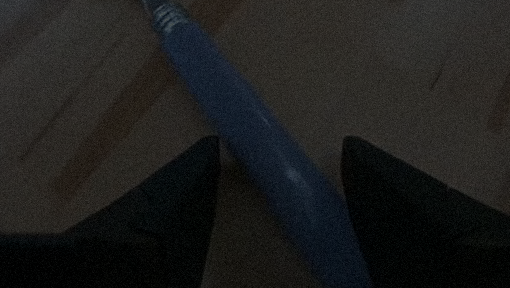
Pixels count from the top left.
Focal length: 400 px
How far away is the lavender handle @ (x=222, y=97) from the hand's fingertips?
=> I estimate 1.0 inches.
